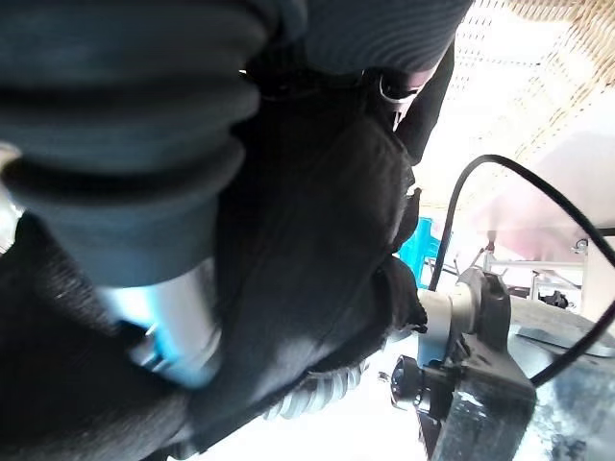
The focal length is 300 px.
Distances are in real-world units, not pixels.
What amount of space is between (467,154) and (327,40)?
451 mm

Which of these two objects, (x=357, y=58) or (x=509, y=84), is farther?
(x=509, y=84)

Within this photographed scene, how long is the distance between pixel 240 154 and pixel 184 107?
1.7 centimetres

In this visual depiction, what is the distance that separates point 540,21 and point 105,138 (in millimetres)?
385

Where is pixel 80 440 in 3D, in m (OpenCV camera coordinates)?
(-0.049, 0.045, 0.070)

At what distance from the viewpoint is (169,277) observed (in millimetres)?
69

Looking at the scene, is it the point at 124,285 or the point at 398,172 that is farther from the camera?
the point at 398,172

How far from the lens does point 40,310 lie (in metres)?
0.074

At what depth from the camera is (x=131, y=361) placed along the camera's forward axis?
79 millimetres

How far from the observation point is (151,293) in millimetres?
70

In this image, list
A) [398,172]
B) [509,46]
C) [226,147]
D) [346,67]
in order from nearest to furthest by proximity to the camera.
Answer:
[226,147] < [346,67] < [398,172] < [509,46]

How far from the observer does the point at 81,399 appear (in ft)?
0.238

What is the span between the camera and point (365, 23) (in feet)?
0.220

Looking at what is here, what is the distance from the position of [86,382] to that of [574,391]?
196 millimetres

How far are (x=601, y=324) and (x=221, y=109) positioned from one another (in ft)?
0.595

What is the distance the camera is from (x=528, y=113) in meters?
0.337

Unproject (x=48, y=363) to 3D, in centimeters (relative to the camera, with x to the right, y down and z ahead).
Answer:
(-5.9, 2.9, 7.3)

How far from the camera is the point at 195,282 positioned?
73 mm

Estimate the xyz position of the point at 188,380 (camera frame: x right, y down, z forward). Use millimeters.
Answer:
(-29, 38, 85)

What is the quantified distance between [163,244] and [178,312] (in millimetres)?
20

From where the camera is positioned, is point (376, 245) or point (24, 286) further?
point (376, 245)

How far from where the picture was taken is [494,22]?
279 mm

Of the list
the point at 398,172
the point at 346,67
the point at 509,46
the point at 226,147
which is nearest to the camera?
the point at 226,147
